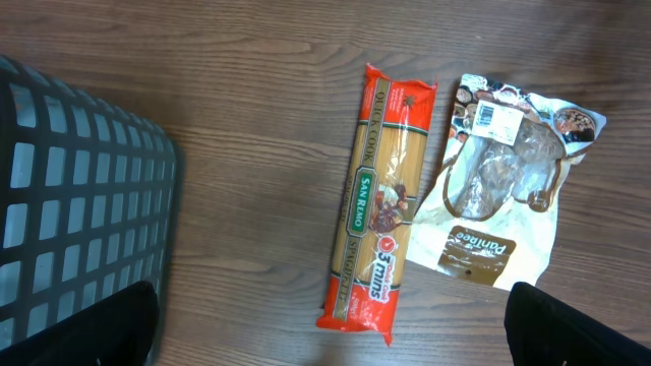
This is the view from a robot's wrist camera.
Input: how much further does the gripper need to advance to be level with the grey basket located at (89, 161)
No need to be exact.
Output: 157 millimeters from the fingertips.
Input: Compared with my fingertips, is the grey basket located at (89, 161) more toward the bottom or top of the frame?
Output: The grey basket located at (89, 161) is closer to the top edge than the fingertips.
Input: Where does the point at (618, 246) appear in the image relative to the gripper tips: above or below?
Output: The point at (618, 246) appears above the gripper tips in the image.
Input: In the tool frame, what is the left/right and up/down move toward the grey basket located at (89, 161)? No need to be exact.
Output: Go 179 millimeters to the left and 21 millimeters down.
